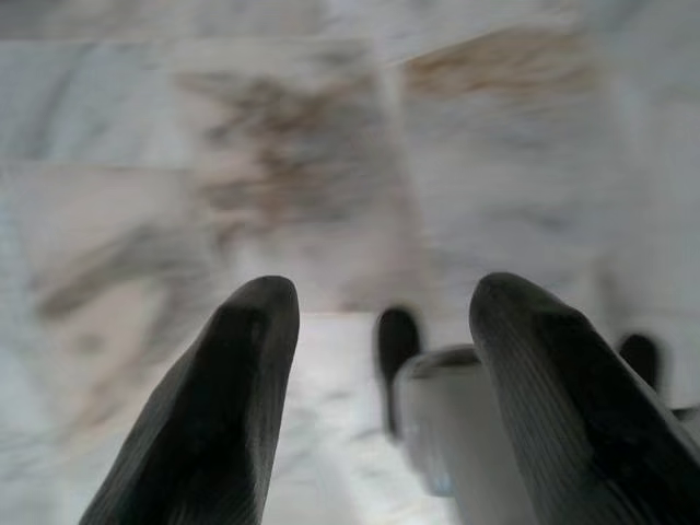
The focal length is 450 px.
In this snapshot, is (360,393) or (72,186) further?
(72,186)

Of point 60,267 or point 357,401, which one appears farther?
point 60,267

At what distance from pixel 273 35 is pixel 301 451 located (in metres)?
0.690

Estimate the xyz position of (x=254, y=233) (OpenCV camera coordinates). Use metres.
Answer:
(-0.159, -0.052, 0.709)

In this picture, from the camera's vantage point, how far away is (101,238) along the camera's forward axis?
0.790m

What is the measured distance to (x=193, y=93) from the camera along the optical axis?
77.7 centimetres

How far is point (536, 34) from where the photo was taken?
0.747 meters

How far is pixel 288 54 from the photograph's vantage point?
74.5cm

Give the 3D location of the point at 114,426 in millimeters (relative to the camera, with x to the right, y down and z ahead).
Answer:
(-402, 268, 740)

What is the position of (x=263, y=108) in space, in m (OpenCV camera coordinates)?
(-0.152, -0.265, 0.740)

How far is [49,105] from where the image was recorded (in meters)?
0.816

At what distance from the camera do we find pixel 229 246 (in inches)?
28.35

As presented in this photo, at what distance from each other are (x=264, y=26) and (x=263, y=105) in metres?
0.147

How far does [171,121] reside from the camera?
0.781 m

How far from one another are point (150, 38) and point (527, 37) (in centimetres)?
66.9

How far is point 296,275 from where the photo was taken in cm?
69.0

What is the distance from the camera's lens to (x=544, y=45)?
2.450 ft

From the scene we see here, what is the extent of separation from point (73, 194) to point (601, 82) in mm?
955

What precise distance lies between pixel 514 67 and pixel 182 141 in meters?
0.586

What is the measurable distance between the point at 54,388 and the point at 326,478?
1.636 ft
